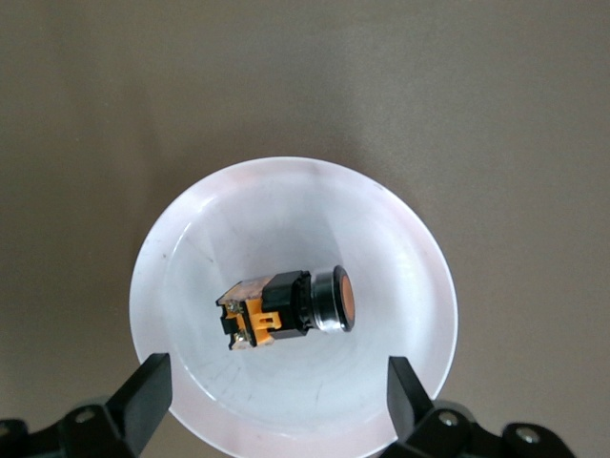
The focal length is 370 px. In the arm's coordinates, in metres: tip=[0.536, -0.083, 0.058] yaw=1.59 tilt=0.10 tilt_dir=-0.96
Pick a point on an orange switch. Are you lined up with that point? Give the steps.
Orange switch: pixel (286, 307)
Where the gripper would land: (289, 339)
Offset right in the picture ≈ -0.002 m
Offset up in the picture ≈ 0.018 m
Picture right, in the arm's axes = (cos(yaw), sin(yaw)) = (cos(1.59), sin(1.59)) = (-0.019, 1.000)
Picture up, in the arm's axes = (-sin(yaw), cos(yaw)) = (-1.000, -0.019)
Move = offset right × picture right + offset up × picture up = -0.002 × (-0.019, 1.000) + 0.018 × (-1.000, -0.019) = (-0.018, -0.002) m
Goal = tip + move = (0.536, -0.083) + (-0.018, -0.002) = (0.518, -0.085) m
Length of the move = √((-0.018)² + (-0.002)²) = 0.018 m
Lined up (within 0.02 m)? 0.018 < 0.02, so yes
